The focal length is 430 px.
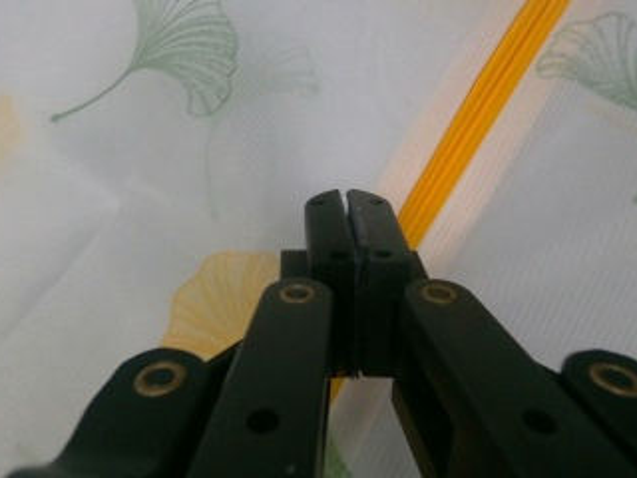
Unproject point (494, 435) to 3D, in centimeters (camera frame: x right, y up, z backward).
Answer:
(2.0, -2.2, -4.8)

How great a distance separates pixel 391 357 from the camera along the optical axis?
3.20 inches

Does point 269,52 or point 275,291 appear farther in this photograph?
point 269,52

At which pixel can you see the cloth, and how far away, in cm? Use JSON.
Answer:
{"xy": [92, 247], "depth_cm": 11.4}

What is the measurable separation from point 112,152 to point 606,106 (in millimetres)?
138

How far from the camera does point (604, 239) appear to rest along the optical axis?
10.8 centimetres

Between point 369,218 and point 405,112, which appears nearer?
point 369,218

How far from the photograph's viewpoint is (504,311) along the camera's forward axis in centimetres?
10.5

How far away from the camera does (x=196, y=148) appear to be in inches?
4.74

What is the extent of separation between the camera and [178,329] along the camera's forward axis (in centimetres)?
10.7

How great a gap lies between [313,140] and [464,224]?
0.152 ft

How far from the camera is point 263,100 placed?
0.123m

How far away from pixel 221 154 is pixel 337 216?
0.151 feet

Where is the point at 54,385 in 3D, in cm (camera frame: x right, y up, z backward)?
(-6.5, -3.6, -10.5)

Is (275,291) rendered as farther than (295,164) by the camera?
No

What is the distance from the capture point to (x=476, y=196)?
0.113 m

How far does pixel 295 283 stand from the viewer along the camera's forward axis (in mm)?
77

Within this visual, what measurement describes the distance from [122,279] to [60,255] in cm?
1.9
